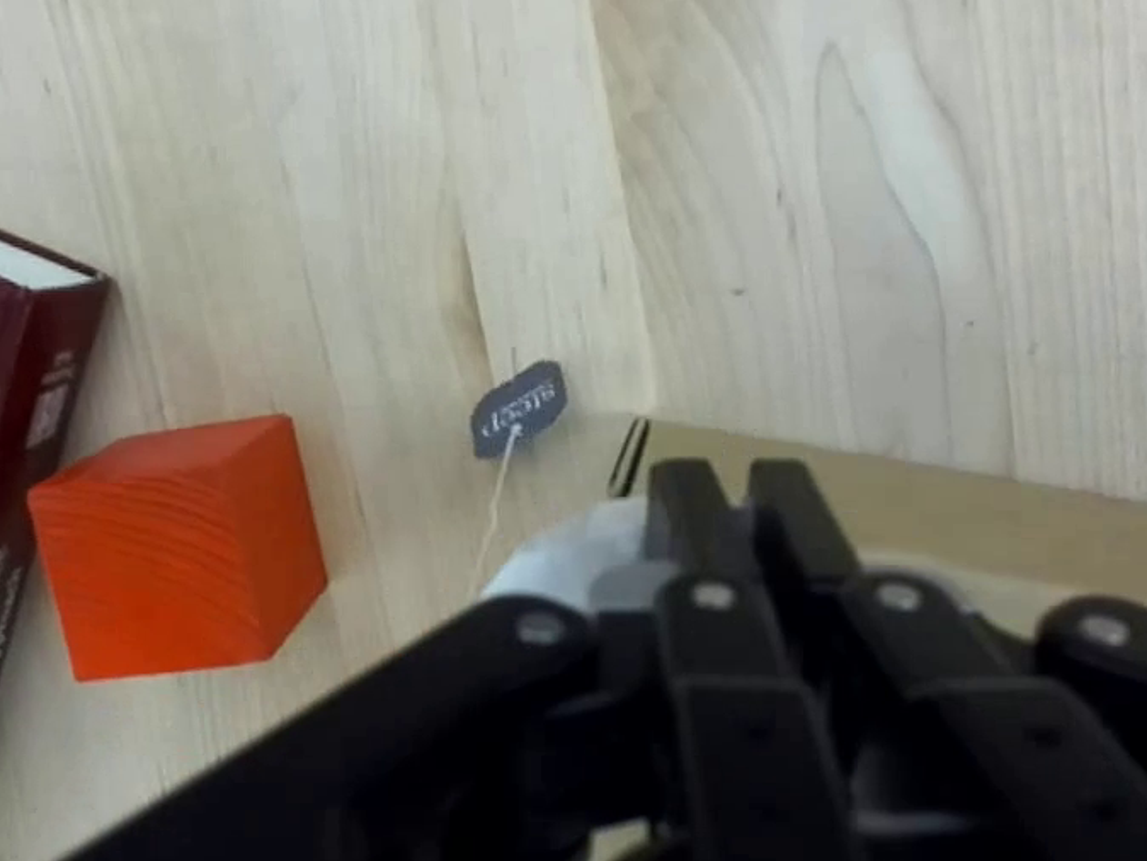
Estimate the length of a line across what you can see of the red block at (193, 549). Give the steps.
Actual span: about 6.8 cm
Opposite edges: (50, 582), (314, 522)
Span in the image = sqrt((314 - 50)^2 + (582 - 522)^2) = 271 px
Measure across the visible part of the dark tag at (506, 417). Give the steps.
Actual span: about 2.9 cm
Opposite edges: (474, 439), (564, 381)
Span in the image = sqrt((564 - 474)^2 + (439 - 381)^2) = 107 px
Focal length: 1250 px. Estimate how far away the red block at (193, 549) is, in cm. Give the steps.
Depth = focal length * actual span / span in the image = 1250 * 6.8 / 271 = 31.4 cm
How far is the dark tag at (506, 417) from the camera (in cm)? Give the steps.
Depth = focal length * actual span / span in the image = 1250 * 2.9 / 107 = 33.9 cm
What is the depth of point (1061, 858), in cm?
8.4
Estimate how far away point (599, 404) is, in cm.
32.4
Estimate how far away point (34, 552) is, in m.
0.358
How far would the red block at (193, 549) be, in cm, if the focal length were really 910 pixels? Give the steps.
Depth = focal length * actual span / span in the image = 910 * 6.8 / 271 = 22.8 cm
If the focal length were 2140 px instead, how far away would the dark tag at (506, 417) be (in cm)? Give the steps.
Depth = focal length * actual span / span in the image = 2140 * 2.9 / 107 = 58.0 cm
